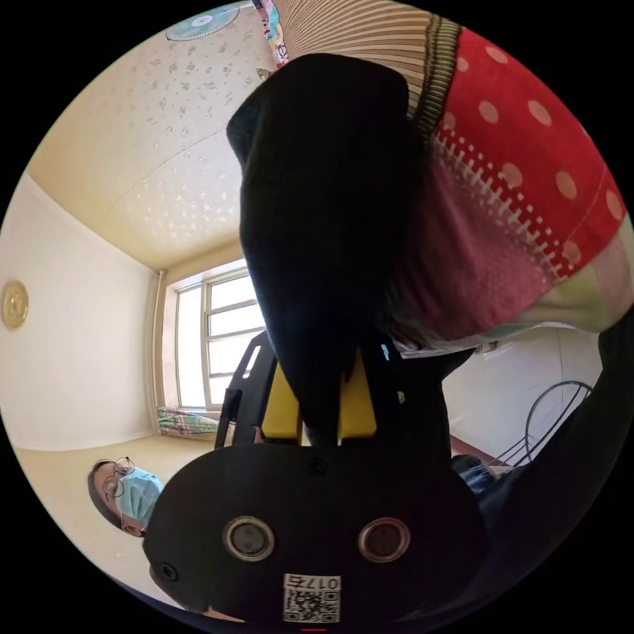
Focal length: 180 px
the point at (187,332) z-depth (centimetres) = 274.7
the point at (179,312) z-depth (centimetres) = 287.0
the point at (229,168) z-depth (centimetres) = 144.5
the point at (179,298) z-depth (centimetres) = 295.3
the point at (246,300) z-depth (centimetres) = 275.2
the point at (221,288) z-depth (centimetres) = 286.7
